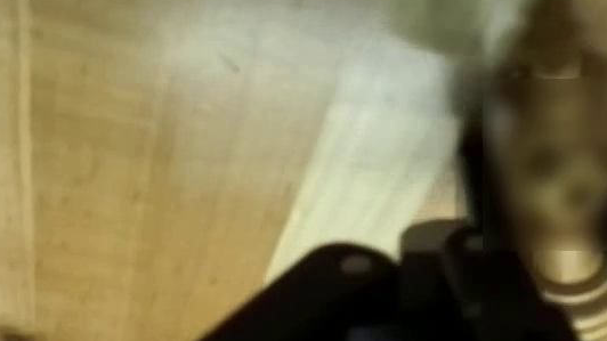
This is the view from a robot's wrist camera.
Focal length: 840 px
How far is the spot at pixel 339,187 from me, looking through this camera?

Maybe 176 millimeters.

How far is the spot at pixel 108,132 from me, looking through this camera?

Maybe 166 millimeters.

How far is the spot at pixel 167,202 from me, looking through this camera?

Maybe 184 millimeters.

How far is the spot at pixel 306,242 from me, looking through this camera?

Maybe 194 millimeters.

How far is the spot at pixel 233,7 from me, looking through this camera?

Maybe 138 millimeters.

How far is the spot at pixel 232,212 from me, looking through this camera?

Maybe 186 millimeters.

